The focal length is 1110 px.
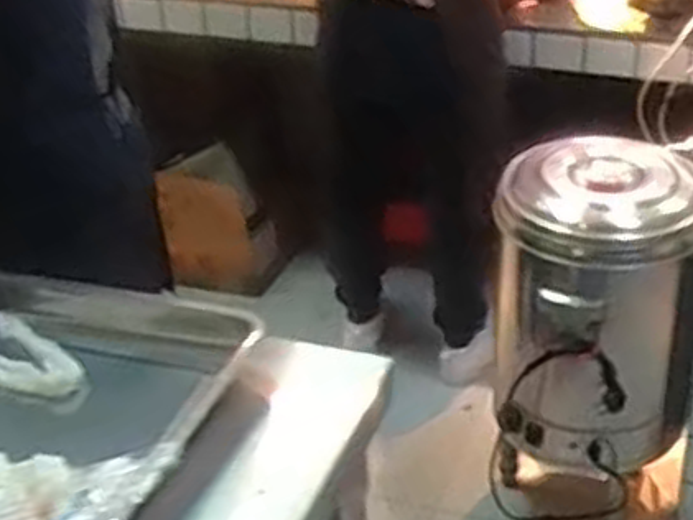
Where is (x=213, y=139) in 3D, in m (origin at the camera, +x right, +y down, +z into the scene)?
(-0.297, -0.271, 2.524)

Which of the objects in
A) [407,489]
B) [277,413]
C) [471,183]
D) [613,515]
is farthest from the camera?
[471,183]

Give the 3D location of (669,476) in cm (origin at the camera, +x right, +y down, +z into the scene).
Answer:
(60.3, 40.5, 202.4)

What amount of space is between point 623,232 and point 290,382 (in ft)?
2.23

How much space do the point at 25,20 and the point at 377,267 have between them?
137.0cm

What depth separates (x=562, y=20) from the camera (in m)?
2.09

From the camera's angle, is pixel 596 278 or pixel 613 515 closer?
pixel 596 278

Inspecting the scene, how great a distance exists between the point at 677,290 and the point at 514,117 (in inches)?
28.00

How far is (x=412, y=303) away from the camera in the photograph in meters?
2.49

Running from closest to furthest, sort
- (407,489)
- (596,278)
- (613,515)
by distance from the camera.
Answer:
(596,278)
(613,515)
(407,489)

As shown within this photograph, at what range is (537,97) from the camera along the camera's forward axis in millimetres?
2148

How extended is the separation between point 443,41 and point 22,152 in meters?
0.84

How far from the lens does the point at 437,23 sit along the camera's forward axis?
2029 mm

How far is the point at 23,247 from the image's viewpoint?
5.621 feet

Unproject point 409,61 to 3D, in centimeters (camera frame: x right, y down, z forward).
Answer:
(12.2, -38.4, 215.2)

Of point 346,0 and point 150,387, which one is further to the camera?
point 346,0

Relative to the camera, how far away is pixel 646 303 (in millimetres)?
1595

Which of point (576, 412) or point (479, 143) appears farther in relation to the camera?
point (479, 143)

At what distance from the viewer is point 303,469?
100.0cm

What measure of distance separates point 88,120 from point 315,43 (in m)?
0.87

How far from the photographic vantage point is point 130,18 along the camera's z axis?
2.39 m

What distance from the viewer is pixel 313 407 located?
1.07 m

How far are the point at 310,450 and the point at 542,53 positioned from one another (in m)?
1.29
